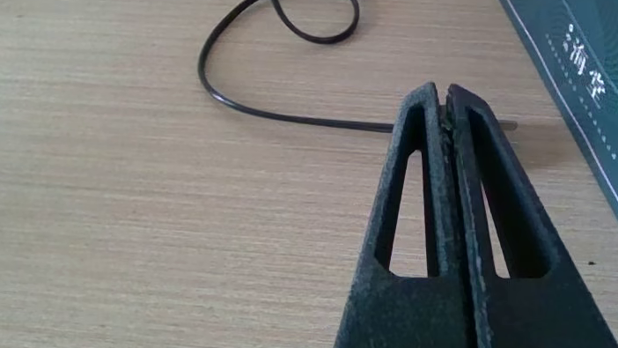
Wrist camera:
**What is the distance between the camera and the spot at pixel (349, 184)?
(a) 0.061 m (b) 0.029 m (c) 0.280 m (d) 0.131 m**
c

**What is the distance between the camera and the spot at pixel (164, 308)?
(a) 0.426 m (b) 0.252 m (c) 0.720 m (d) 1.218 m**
b

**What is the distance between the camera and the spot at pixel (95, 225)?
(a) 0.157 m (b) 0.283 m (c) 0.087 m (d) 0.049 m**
b

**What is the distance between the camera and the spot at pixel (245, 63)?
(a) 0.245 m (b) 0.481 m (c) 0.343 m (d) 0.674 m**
c

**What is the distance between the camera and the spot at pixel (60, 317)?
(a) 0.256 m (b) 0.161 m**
a

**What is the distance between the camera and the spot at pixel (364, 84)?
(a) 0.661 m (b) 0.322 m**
b

